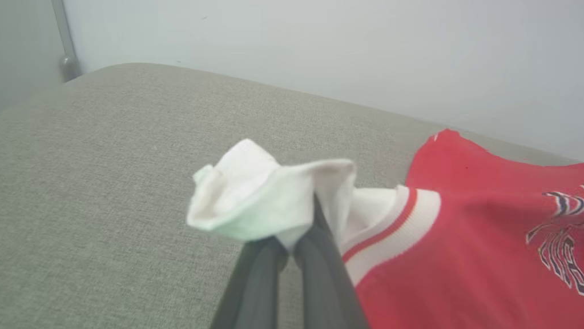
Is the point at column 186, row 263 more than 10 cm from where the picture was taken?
Yes.

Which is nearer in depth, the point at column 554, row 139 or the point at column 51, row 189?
The point at column 51, row 189.

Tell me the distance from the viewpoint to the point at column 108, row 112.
Roughly 32.0 cm.

